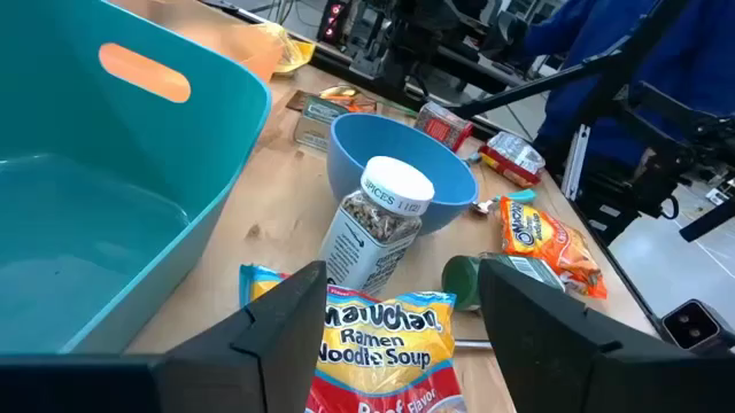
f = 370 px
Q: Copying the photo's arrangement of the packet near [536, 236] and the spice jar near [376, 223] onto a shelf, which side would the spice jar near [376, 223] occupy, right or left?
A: left
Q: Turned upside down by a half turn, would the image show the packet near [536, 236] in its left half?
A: yes
